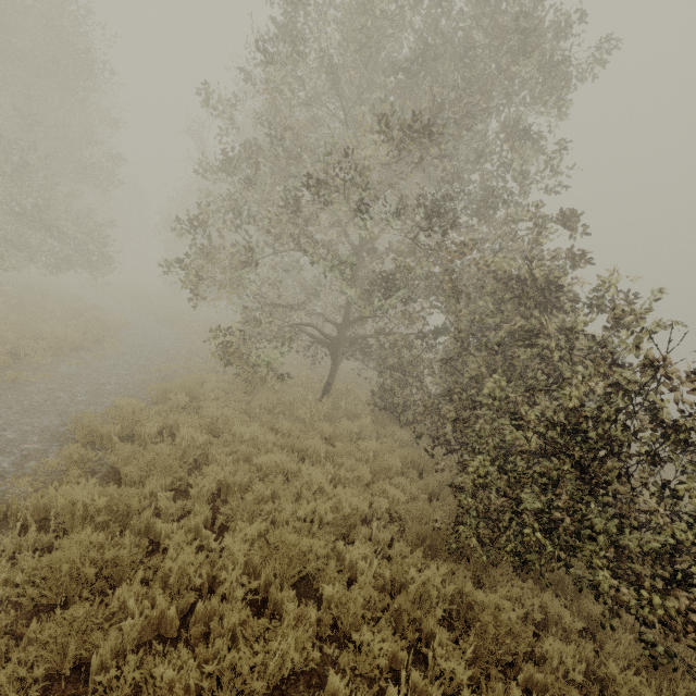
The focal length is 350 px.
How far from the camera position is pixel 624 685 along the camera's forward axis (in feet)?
11.8

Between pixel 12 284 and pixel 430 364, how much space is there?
19.7m

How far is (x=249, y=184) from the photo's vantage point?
869 centimetres

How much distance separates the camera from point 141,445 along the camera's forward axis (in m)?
6.93

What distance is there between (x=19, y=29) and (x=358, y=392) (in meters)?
18.1

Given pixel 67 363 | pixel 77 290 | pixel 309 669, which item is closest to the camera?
pixel 309 669

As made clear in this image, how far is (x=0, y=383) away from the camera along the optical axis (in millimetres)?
8031

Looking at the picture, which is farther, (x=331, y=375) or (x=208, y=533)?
(x=331, y=375)

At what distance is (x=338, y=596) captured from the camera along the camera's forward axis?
13.9ft

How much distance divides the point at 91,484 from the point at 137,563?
111 cm

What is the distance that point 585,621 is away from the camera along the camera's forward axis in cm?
512

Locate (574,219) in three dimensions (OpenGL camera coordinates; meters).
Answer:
(4.45, 2.53, -6.84)

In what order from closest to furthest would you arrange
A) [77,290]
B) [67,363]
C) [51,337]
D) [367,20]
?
[367,20]
[67,363]
[51,337]
[77,290]

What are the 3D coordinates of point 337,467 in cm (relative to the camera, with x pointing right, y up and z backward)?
(-22, -248, -724)

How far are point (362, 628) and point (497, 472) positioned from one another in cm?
294

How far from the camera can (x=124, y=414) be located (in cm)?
704

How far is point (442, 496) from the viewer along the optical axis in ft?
24.8

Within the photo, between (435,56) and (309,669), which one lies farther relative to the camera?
(435,56)

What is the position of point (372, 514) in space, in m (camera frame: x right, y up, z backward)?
(0.46, -3.14, -6.54)

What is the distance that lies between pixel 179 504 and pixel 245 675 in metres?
2.72

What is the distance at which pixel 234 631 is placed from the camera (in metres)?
3.59

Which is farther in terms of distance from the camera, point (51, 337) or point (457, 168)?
point (51, 337)

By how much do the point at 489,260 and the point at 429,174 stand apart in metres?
5.26
